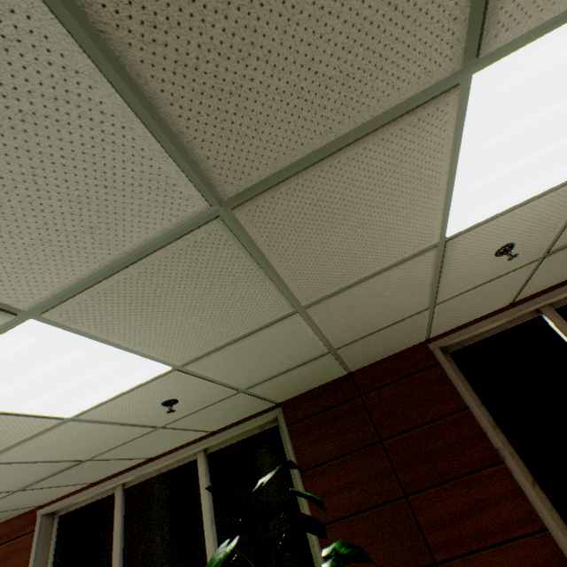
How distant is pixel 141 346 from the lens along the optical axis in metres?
1.72

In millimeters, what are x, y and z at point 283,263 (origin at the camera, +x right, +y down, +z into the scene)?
(-2, -105, 1496)

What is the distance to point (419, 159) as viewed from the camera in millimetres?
1218

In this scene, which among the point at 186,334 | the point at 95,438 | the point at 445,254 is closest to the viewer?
the point at 186,334

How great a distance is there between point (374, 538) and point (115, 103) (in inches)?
149

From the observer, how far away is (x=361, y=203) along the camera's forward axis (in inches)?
52.0

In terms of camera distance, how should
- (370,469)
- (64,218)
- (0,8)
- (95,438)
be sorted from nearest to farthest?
1. (0,8)
2. (64,218)
3. (95,438)
4. (370,469)

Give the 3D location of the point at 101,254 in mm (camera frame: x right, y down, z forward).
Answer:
(-722, -114, 1124)

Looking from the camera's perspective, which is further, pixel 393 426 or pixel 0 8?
pixel 393 426

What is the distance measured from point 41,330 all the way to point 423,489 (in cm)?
342

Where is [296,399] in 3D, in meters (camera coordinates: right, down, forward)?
(0.16, 1.48, 3.63)

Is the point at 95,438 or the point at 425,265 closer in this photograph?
the point at 425,265

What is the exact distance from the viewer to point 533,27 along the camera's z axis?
36.6 inches

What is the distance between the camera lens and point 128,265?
1.22 metres

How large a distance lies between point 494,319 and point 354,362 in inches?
65.4

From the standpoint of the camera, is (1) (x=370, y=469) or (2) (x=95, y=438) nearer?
(2) (x=95, y=438)

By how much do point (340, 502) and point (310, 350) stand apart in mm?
1769

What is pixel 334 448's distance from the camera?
321cm

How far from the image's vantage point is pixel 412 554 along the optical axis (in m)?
2.60

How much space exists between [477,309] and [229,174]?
10.3 ft

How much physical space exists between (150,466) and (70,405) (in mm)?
2482

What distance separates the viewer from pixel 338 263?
1.64 meters

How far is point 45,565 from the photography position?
12.8ft
